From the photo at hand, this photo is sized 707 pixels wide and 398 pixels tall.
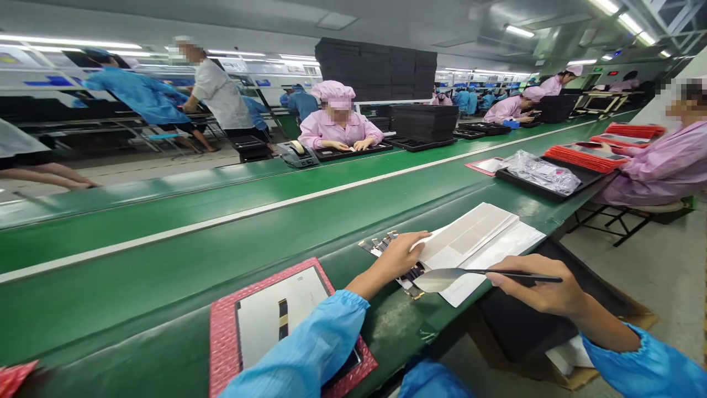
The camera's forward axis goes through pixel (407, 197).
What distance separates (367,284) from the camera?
28.5 cm

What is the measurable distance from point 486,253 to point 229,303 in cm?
56.9

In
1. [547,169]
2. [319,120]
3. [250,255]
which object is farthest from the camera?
[319,120]

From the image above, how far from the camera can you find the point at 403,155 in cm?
111.0

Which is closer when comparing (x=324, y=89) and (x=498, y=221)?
(x=498, y=221)

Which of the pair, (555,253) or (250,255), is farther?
(555,253)

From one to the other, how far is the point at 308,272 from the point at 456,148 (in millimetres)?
1331

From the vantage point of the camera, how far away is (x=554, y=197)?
64.8 centimetres

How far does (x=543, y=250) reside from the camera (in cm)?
62.7

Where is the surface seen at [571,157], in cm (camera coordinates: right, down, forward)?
(79.5, -25.7, 83.9)

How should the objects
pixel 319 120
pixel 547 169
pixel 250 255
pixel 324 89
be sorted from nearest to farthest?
pixel 250 255
pixel 547 169
pixel 324 89
pixel 319 120

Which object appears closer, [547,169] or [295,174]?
[547,169]

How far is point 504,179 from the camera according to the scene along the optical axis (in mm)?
766

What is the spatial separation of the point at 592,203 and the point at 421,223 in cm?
159.9

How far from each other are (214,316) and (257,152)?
1783 mm

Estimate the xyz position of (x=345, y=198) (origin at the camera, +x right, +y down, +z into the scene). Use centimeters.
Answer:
(-23.0, 0.4, 63.3)

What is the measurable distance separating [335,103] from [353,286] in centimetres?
116.3

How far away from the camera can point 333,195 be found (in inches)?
25.40

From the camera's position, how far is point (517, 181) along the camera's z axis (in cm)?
74.0

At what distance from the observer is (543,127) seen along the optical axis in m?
1.756

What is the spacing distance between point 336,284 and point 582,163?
1184mm

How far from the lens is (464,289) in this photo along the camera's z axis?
0.366 meters

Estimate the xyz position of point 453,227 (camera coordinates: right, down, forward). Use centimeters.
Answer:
(12.8, 11.4, 49.6)
